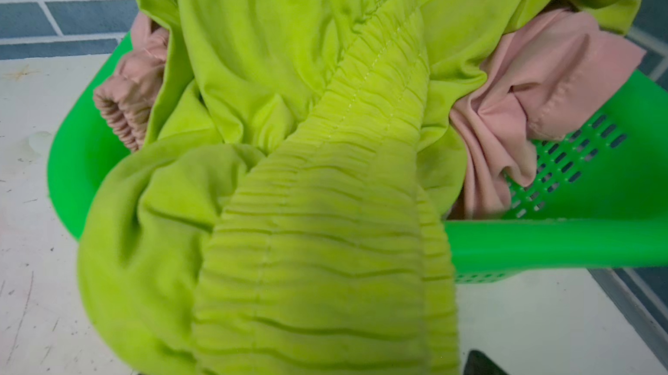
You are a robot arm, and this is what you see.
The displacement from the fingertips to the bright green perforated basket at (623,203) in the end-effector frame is 0.15 m right, 0.02 m up and 0.06 m forward.
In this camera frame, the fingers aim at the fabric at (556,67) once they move up.
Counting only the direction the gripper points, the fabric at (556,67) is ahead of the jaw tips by 0.10 m.
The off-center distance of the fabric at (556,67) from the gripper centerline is 0.13 m right.
